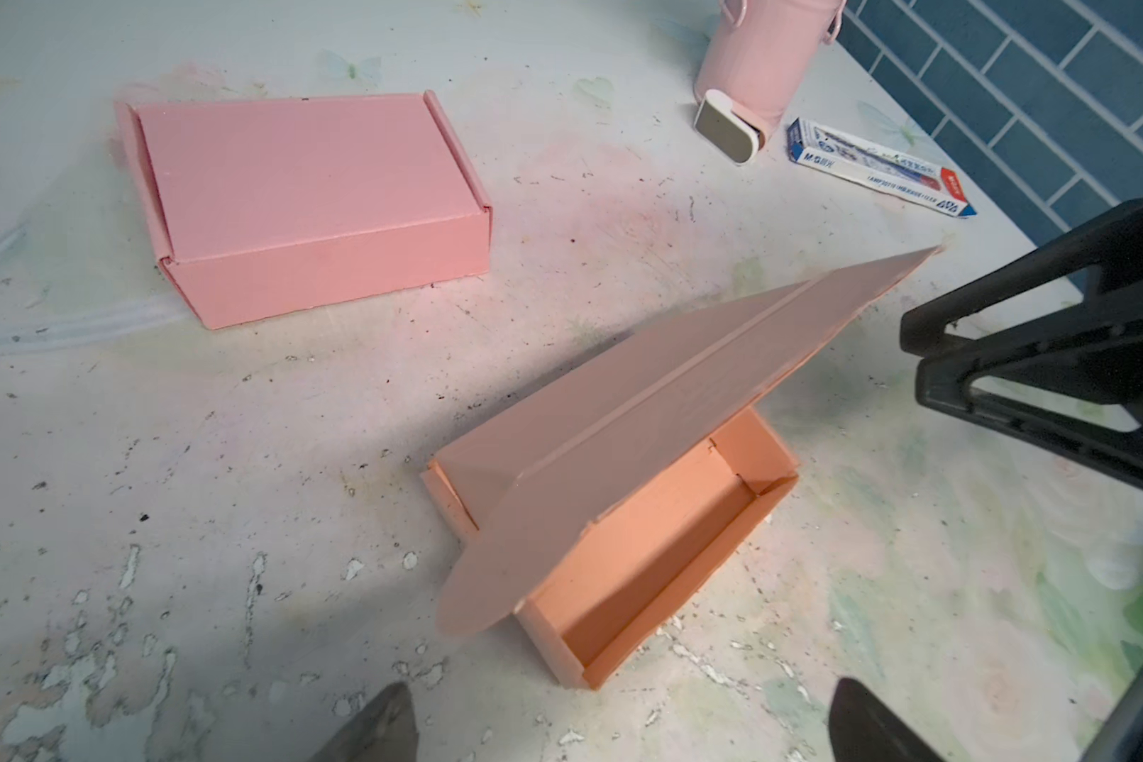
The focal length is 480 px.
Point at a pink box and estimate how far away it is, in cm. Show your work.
Location: (311, 202)
Opposite edges: (291, 99), (333, 302)
Size in pixels = √((333 − 291)² + (302 − 99)²) = 207 px
True size ≈ 11.1 cm
Depth = focal length × true size / size in pixels = 480 × 11.1 / 207 = 25.7 cm
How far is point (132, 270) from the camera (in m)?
0.250
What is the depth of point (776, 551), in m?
0.273
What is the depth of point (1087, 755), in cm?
26.8
